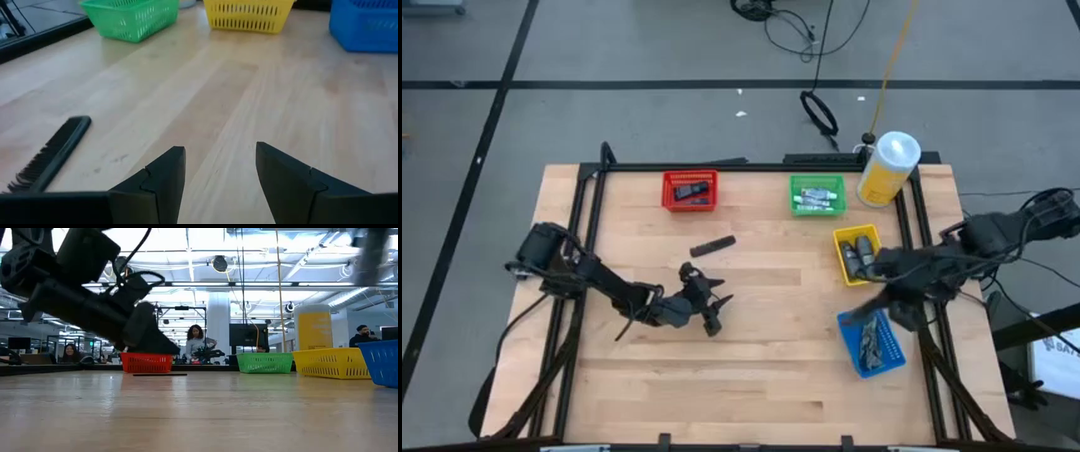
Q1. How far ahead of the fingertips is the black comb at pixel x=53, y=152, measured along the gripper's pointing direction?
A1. It's 0.050 meters.

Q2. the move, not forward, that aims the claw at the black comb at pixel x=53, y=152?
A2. 0.134 meters left and 0.032 meters down, then it's aligned.

